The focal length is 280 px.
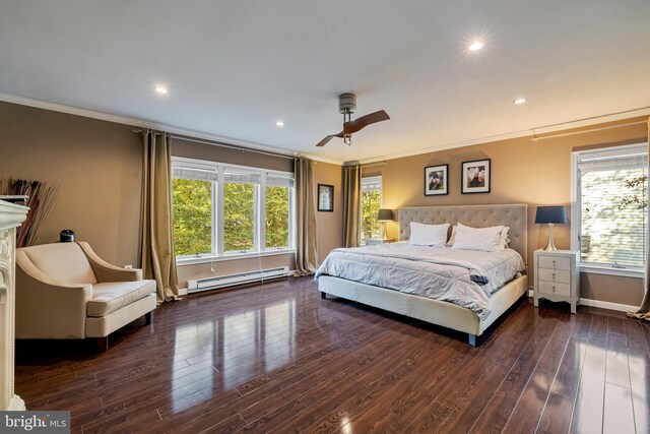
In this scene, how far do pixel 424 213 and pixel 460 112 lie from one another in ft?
7.14

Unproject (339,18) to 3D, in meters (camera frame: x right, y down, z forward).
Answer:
(0.10, -1.31, 1.86)

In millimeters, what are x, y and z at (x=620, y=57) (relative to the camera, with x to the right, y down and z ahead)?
(2390, -1291, 2279)

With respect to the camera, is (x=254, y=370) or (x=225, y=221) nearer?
(x=254, y=370)

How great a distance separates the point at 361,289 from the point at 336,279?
0.47 meters

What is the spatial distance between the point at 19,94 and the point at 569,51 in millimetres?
5275

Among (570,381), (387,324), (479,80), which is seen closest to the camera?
(570,381)

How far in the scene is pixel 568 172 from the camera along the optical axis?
3.89m

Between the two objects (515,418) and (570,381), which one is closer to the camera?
(515,418)

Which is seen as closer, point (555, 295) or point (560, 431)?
point (560, 431)

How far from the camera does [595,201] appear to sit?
3.75 m

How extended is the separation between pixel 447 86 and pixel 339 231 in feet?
14.0

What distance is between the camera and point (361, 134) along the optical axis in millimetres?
4477

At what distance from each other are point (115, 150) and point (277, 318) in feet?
10.1

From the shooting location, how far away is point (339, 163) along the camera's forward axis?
6.60 m

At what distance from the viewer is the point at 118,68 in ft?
8.21

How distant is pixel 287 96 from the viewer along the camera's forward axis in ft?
10.1

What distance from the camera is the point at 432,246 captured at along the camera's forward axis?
181 inches

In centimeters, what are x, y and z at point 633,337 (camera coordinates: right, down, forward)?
(306, 120, 280)

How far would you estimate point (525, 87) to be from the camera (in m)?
2.82

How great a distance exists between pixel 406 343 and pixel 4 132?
4791 millimetres

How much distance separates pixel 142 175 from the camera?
3.90m

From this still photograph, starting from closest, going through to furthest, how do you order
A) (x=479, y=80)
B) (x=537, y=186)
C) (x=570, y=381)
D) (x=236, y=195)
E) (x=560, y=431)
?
(x=560, y=431), (x=570, y=381), (x=479, y=80), (x=537, y=186), (x=236, y=195)
